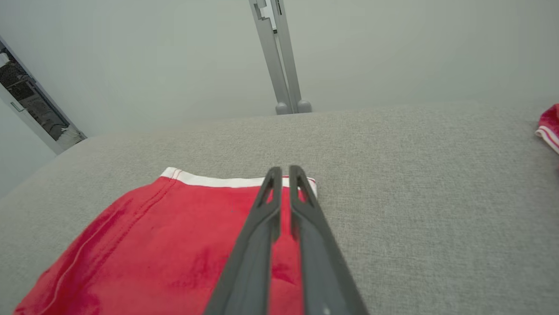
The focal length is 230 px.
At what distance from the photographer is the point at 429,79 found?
1.850ft

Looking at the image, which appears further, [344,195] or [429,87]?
[429,87]

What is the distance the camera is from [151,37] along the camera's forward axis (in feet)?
2.207

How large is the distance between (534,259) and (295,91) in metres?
0.606

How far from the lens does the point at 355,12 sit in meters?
0.511

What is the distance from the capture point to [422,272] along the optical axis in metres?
0.157

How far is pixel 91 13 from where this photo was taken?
0.663 metres

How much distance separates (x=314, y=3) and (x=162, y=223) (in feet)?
1.807

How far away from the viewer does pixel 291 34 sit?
57.7 cm

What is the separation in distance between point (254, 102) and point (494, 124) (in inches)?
23.30

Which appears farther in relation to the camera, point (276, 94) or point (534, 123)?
point (276, 94)

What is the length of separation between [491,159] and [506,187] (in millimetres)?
37

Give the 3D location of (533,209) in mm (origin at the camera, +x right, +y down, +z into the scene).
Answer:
(193, 39, 170)

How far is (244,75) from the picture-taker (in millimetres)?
680

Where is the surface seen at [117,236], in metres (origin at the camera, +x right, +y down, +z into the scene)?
(-0.131, 0.064, 0.184)

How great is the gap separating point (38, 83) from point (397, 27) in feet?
4.372

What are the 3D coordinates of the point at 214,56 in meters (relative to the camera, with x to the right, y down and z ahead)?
(-0.188, -0.291, 0.664)

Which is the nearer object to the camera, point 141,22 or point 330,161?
point 330,161

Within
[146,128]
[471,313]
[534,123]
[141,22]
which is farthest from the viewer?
[146,128]

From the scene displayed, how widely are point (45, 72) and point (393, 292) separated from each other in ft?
4.256

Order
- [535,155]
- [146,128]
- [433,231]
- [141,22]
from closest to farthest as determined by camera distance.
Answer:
[433,231] < [535,155] < [141,22] < [146,128]

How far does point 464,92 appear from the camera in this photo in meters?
0.562

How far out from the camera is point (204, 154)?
0.331m
